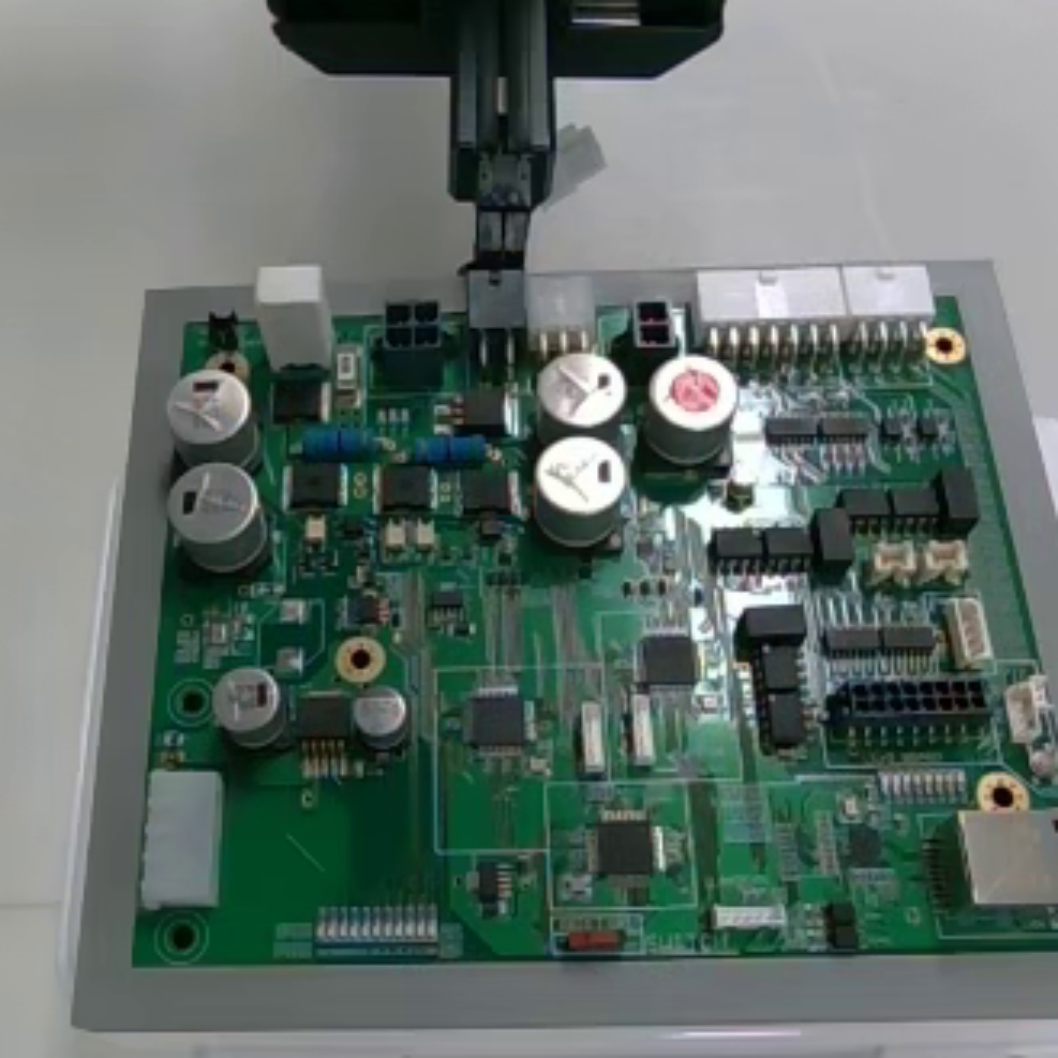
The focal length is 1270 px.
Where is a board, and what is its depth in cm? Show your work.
Position in the image: (721, 783)
Endpoints: (159, 644), (1031, 629)
Size in pixels = √((1031 − 159)² + (644 − 629)²) = 872 px
Physical size ≈ 17.0 cm
Distance = focal length × physical size / size in pixels = 1270 × 17.0 / 872 = 24.8 cm
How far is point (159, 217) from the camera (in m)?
0.498
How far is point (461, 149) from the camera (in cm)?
28.7
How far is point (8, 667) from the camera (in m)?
0.420
